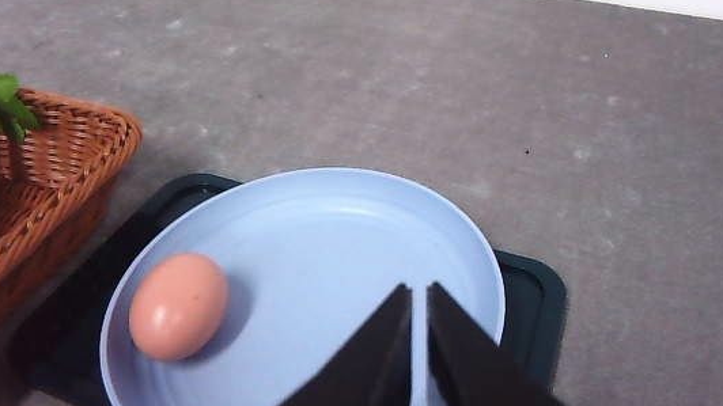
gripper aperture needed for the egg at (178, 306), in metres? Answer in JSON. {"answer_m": 0.04}
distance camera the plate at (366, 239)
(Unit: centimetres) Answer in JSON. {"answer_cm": 37}
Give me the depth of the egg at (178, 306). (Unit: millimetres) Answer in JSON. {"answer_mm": 290}
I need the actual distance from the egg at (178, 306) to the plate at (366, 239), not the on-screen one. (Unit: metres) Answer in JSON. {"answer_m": 0.12}
